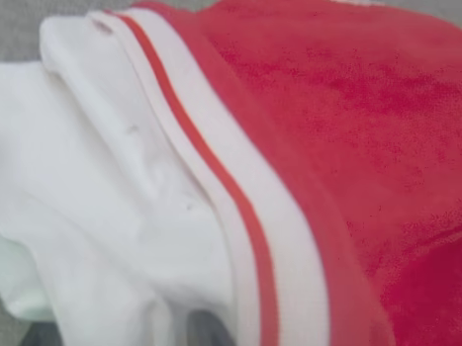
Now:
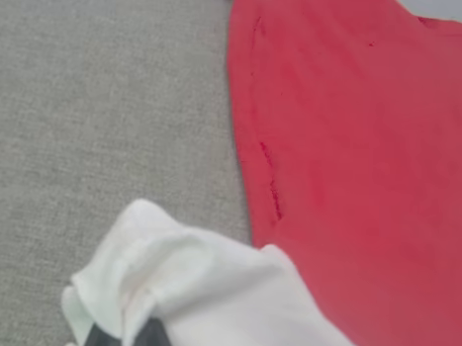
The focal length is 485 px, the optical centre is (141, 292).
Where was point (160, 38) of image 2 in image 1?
out of view
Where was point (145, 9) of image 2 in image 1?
out of view
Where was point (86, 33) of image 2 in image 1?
out of view
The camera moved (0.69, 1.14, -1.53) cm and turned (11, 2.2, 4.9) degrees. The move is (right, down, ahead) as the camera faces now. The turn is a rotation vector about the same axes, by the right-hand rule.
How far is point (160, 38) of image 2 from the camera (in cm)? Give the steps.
Same point in image 1: out of view, so can't triangulate
Estimated depth ≈ 25.0 cm
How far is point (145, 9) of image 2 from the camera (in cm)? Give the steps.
Same point in image 1: out of view, so can't triangulate
Estimated depth ≈ 26.9 cm
